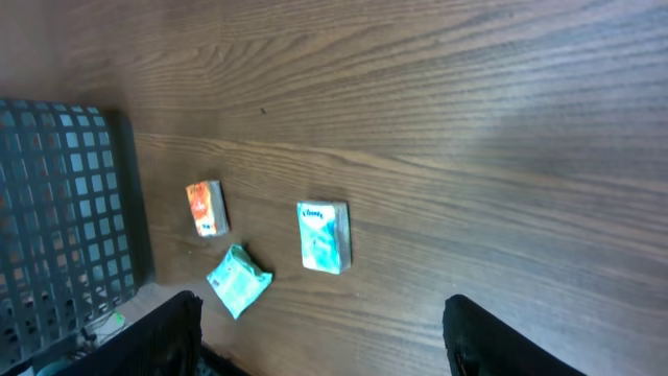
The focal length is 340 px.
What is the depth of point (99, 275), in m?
0.551
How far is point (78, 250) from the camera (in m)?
0.521
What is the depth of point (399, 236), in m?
0.341
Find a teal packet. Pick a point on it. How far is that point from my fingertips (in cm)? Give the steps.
Where the fingertips would meet: at (330, 311), depth ≈ 9.5 cm
Teal packet: at (237, 280), depth ≈ 46.1 cm
Ahead = object depth − fingertip depth = 46.1 − 9.5 = 36.6 cm
Right of the fingertips ≈ -12.7 cm
Down from the fingertips ≈ 9.3 cm
Distance = √(ahead² + right² + down²) = √(36.6² + (-12.7)² + 9.3²) = 39.8 cm
